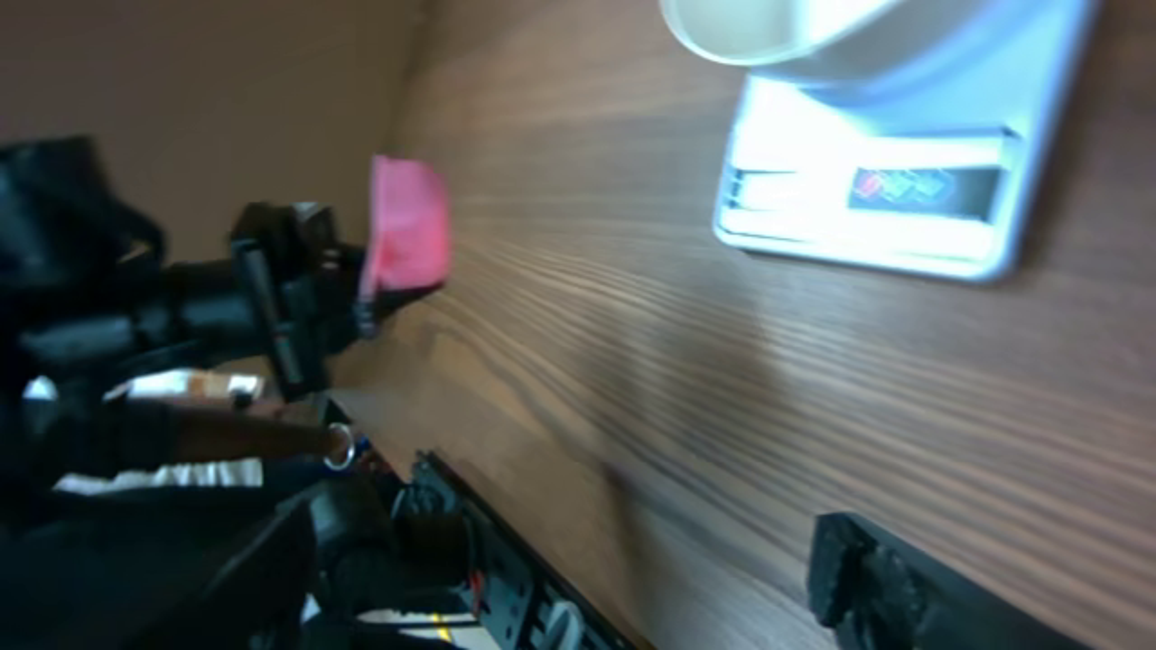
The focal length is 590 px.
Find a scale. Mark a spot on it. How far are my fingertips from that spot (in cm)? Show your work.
Where the fingertips would meet: pixel (570, 538), depth ≈ 9.5 cm
Scale: pixel (880, 174), depth ≈ 27.9 cm
Forward = object depth - fingertip depth = 27.9 - 9.5 = 18.4 cm
Right of the fingertips ≈ 14.8 cm
Down from the fingertips ≈ -10.7 cm
Straight-line distance = sqrt(forward^2 + right^2 + down^2) = sqrt(18.4^2 + 14.8^2 + (-10.7)^2) = 25.9 cm
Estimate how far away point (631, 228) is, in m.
0.44
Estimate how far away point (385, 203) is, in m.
0.29
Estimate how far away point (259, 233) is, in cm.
29.9
